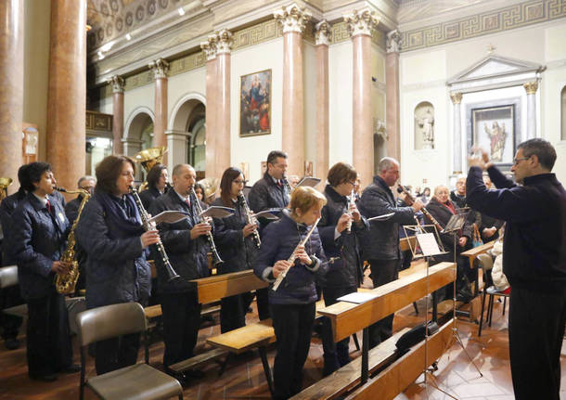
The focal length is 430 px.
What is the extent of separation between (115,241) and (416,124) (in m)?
13.0

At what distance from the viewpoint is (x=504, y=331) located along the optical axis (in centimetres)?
494

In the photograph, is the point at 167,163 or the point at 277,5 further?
the point at 167,163

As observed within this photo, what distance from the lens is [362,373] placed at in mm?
2926

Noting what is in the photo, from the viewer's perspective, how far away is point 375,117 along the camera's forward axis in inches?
547

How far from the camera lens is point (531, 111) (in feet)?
39.6

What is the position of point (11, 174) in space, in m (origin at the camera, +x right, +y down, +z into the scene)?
(-3.47, -0.32, 5.45)

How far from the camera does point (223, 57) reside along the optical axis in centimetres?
1380

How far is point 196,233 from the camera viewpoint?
343 centimetres

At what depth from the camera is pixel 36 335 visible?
3.54 metres

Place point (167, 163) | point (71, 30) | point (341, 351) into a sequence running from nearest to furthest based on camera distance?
1. point (341, 351)
2. point (71, 30)
3. point (167, 163)

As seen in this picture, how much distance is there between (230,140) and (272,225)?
1134 cm

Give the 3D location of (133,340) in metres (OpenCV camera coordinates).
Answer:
(-1.04, 0.98, 2.96)

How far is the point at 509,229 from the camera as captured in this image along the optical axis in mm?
2695

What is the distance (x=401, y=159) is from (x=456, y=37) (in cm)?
410

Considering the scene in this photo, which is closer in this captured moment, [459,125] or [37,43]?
[37,43]

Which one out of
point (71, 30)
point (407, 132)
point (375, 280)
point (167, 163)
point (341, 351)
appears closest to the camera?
point (341, 351)

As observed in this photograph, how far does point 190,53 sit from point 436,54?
28.7 feet

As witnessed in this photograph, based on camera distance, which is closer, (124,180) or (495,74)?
(124,180)

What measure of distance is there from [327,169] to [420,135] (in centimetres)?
361

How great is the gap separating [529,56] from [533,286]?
11.9m

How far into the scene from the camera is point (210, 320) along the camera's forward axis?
5.41 meters

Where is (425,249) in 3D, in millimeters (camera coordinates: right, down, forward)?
(1067, 369, 3188)
